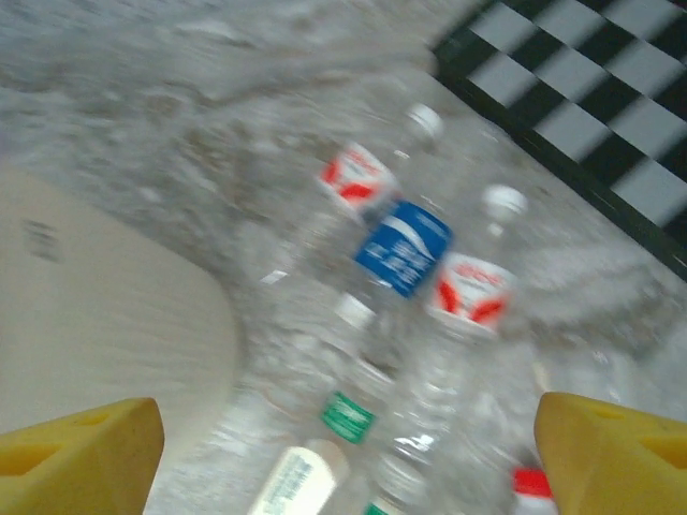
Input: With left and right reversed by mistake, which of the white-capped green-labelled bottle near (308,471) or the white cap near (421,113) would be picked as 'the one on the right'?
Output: The white-capped green-labelled bottle.
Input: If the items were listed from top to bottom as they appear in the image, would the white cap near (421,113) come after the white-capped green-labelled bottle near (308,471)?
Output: No.
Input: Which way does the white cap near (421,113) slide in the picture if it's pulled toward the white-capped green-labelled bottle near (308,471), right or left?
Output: Left.
